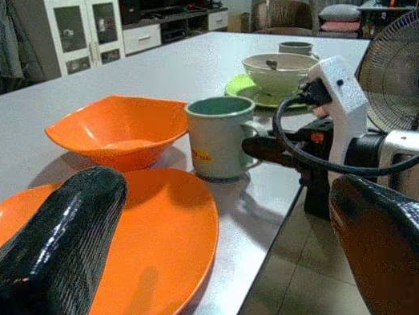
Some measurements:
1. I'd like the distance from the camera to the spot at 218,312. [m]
Roughly 0.238 metres from the viewpoint.
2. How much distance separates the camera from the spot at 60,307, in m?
It's about 0.060 metres away.
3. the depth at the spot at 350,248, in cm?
Around 9.2 centimetres.
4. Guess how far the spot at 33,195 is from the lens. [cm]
Looks like 34.1 centimetres.
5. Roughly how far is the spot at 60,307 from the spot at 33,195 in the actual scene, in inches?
They're about 12.7 inches apart.
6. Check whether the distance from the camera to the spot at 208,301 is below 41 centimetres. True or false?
True
